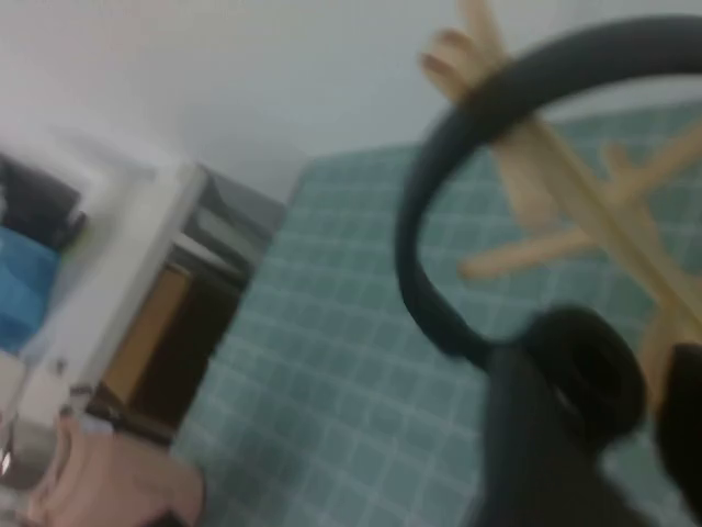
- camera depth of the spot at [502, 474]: 76mm.
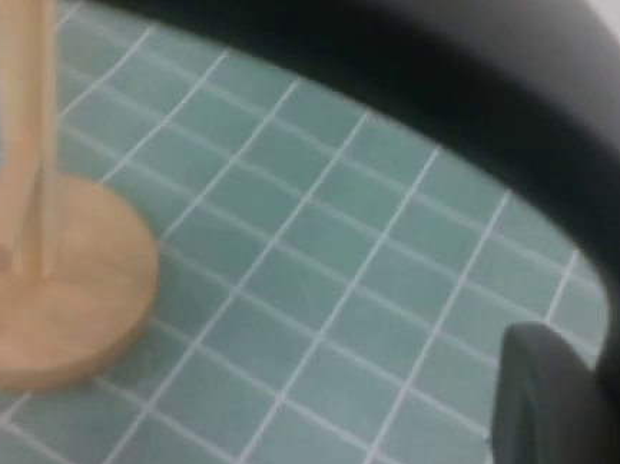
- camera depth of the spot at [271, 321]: 486mm.
